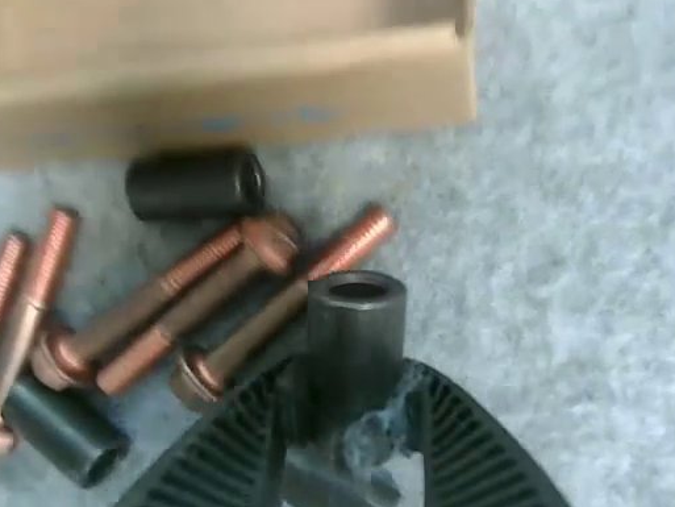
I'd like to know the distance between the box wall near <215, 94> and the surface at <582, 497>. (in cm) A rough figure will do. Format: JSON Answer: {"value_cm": 13}
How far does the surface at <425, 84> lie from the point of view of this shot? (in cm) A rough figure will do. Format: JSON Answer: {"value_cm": 13}
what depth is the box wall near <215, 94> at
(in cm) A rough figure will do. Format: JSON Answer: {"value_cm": 13}
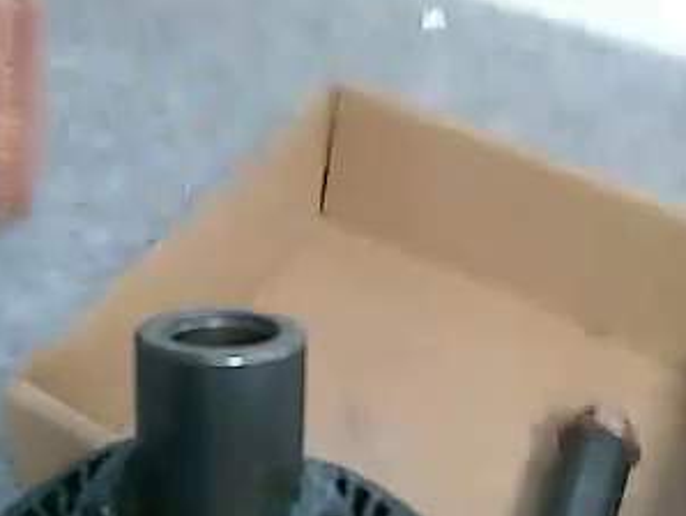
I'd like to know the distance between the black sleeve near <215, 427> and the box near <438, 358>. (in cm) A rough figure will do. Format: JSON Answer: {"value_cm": 21}
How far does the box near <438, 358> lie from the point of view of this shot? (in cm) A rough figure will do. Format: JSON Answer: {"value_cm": 31}
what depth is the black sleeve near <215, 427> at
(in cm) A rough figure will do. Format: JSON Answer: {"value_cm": 11}
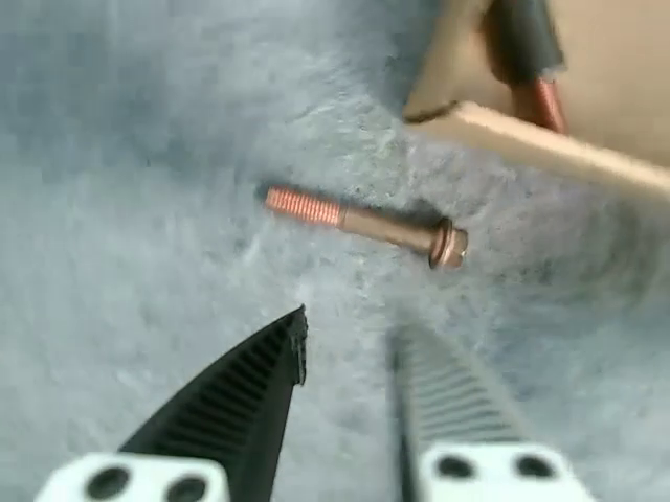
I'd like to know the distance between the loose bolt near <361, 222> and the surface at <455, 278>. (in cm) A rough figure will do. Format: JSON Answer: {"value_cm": 4}
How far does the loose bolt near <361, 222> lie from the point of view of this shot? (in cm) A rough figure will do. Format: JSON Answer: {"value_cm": 18}
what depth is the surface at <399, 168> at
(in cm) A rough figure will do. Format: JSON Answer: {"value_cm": 18}
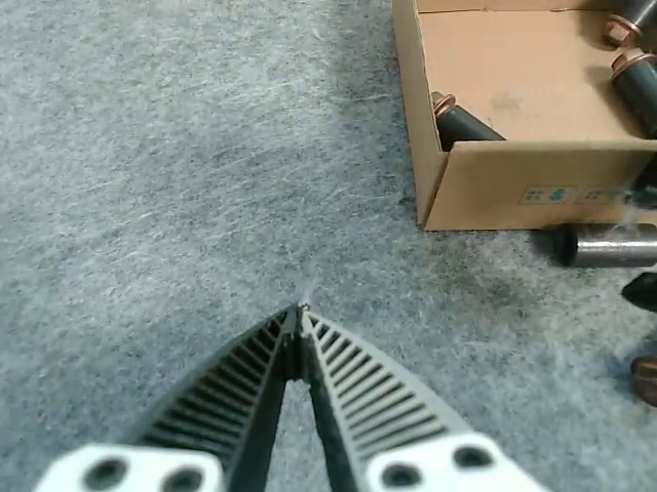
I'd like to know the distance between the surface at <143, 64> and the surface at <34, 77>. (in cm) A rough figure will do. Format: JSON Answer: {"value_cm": 6}
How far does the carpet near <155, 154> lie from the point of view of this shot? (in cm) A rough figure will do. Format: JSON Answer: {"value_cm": 23}
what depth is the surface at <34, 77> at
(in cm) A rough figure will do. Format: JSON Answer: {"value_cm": 25}
